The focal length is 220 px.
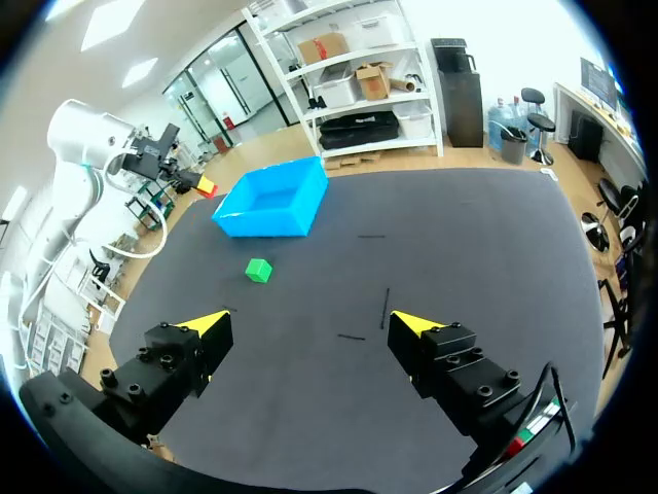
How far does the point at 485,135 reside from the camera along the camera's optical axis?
138.8cm

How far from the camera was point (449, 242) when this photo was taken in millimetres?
280

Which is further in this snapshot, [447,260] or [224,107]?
[224,107]

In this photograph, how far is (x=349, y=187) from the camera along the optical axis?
1.488ft

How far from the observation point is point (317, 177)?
42.4 cm

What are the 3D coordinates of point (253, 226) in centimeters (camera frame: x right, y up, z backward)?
(-12.9, 2.6, -42.7)

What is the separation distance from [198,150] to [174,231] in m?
4.397

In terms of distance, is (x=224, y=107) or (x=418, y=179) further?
(x=224, y=107)

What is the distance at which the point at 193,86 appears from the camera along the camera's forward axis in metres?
3.187

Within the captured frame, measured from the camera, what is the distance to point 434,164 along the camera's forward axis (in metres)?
1.472

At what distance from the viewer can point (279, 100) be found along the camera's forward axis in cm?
316.6

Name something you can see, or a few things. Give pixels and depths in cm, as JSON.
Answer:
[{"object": "blue box", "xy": [273, 197], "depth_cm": 53.8}, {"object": "green cube", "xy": [259, 270], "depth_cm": 35.3}]

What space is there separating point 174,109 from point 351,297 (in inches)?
229.27

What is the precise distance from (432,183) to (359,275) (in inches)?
9.22

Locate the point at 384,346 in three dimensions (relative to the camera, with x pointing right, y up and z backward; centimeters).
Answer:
(7.9, -12.6, -22.9)

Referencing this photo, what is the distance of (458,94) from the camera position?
1.137m

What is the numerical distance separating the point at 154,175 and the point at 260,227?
23.4 cm

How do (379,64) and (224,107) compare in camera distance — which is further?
(224,107)
